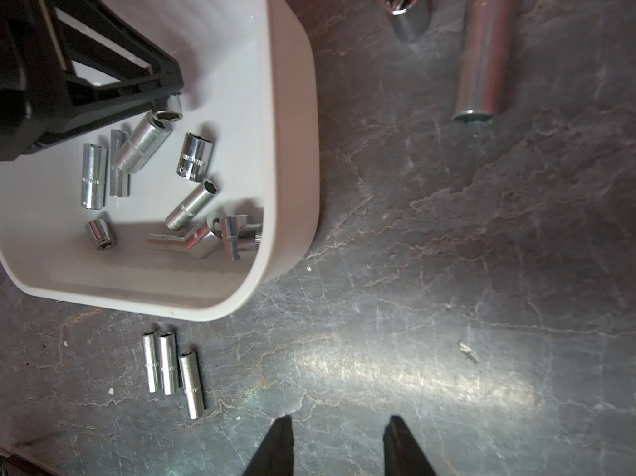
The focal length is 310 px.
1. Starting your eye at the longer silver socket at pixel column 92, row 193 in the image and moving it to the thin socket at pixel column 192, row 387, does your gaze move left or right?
Right
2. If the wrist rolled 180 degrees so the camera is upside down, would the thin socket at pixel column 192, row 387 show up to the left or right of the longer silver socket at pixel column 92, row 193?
Left
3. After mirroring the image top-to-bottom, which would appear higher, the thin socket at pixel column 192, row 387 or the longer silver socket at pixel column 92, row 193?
The thin socket
